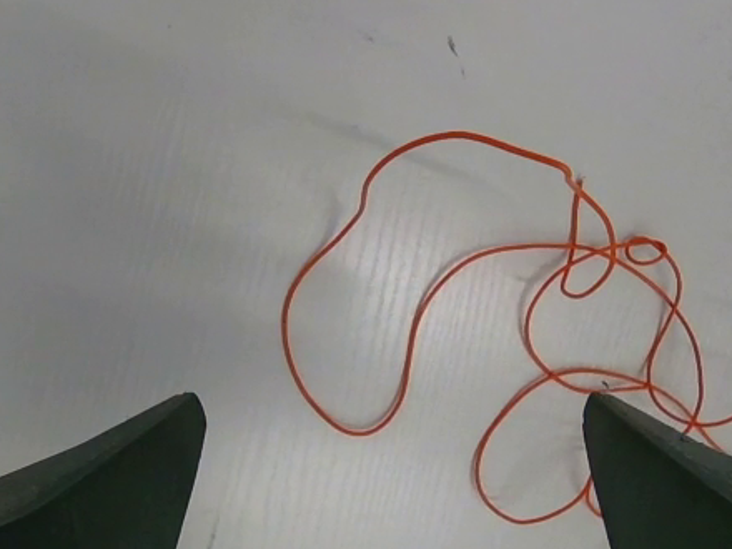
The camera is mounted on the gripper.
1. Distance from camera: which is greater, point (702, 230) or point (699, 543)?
point (702, 230)
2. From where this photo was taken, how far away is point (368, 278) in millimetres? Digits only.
263
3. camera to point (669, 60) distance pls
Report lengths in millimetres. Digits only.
284
